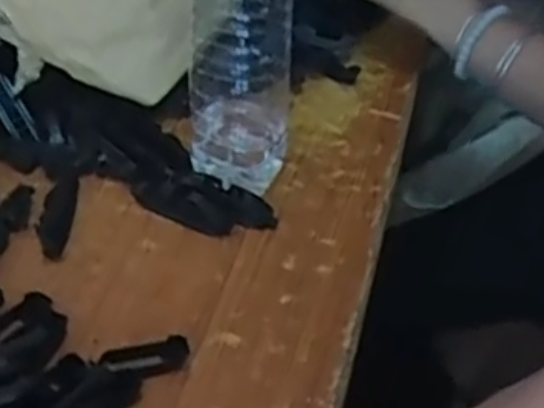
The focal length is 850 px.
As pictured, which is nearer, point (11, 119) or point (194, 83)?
point (194, 83)

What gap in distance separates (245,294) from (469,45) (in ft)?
0.91

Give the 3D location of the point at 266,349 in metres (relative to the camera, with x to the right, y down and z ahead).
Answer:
(-0.003, 0.086, 0.509)

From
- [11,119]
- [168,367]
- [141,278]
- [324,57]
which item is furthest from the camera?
[324,57]

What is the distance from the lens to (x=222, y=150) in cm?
59.6

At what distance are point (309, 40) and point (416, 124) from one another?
290 millimetres

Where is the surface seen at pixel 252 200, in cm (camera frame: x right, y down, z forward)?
(-1.3, -0.2, 59.0)

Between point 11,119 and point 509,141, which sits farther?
point 509,141

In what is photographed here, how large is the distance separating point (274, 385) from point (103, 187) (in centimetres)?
21.5

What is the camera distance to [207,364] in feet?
1.63

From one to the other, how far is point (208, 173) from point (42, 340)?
7.01 inches

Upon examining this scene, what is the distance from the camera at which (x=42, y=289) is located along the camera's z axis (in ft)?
1.75

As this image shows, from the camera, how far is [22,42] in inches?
25.43

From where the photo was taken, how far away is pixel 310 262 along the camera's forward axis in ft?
1.86

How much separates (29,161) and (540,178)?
1.346ft

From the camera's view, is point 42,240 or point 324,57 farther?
point 324,57

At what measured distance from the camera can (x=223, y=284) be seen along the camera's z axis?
21.75 inches

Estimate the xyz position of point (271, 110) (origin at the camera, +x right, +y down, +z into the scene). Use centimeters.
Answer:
(-0.1, -6.8, 62.4)

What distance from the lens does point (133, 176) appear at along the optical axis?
618mm

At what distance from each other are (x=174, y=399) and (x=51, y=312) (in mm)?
96

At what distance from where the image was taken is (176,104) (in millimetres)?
668

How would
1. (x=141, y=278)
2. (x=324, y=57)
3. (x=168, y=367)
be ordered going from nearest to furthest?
(x=168, y=367) < (x=141, y=278) < (x=324, y=57)

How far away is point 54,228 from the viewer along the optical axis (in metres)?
0.57
